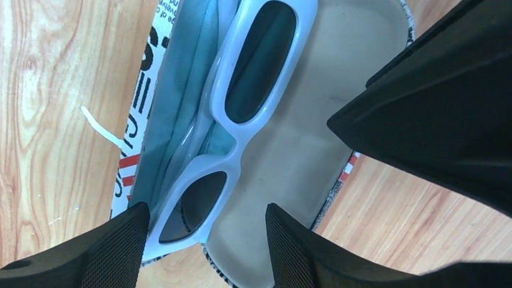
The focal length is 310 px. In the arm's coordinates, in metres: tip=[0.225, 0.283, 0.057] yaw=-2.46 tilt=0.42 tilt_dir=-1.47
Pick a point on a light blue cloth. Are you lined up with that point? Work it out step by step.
Light blue cloth: at (183, 86)
Where the gripper would land: (204, 206)
Offset right in the image ≈ -0.007 m
Offset up in the image ≈ 0.060 m
Image right, in the arm's axes = (cos(yaw), sin(yaw)) = (cos(-2.46), sin(-2.46)) = (-0.777, -0.630)
Image up, in the arm's axes = (-sin(yaw), cos(yaw)) = (0.630, -0.777)
Move = offset right × image right + offset up × image up = -0.007 × (-0.777, -0.630) + 0.060 × (0.630, -0.777) = (0.043, -0.042) m
New position = tip + move = (0.225, 0.283) + (0.043, -0.042) = (0.268, 0.241) m
Length of the move = √(0.043² + (-0.042)²) = 0.060 m
Lined up (within 0.02 m)? 0.060 ≥ 0.02, so no
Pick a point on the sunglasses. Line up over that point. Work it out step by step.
Sunglasses: at (233, 143)
Where the gripper would land: (204, 206)
Offset right in the image ≈ 0.015 m
Offset up in the image ≈ 0.031 m
Image right, in the arm's axes = (cos(yaw), sin(yaw)) = (cos(-2.46), sin(-2.46)) = (-0.777, -0.630)
Image up, in the arm's axes = (-sin(yaw), cos(yaw)) = (0.630, -0.777)
Move = offset right × image right + offset up × image up = 0.015 × (-0.777, -0.630) + 0.031 × (0.630, -0.777) = (0.008, -0.034) m
New position = tip + move = (0.225, 0.283) + (0.008, -0.034) = (0.233, 0.249) m
Length of the move = √(0.008² + (-0.034)²) = 0.035 m
Lined up before moving (within 0.02 m)? 0.035 ≥ 0.02, so no
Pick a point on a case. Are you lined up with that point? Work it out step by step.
Case: at (290, 143)
Where the gripper would land: (204, 206)
Offset right in the image ≈ 0.042 m
Offset up in the image ≈ 0.030 m
Image right, in the arm's axes = (cos(yaw), sin(yaw)) = (cos(-2.46), sin(-2.46)) = (-0.777, -0.630)
Image up, in the arm's axes = (-sin(yaw), cos(yaw)) = (0.630, -0.777)
Move = offset right × image right + offset up × image up = 0.042 × (-0.777, -0.630) + 0.030 × (0.630, -0.777) = (-0.014, -0.050) m
New position = tip + move = (0.225, 0.283) + (-0.014, -0.050) = (0.211, 0.233) m
Length of the move = √((-0.014)² + (-0.050)²) = 0.052 m
Lined up (within 0.02 m)? 0.052 ≥ 0.02, so no
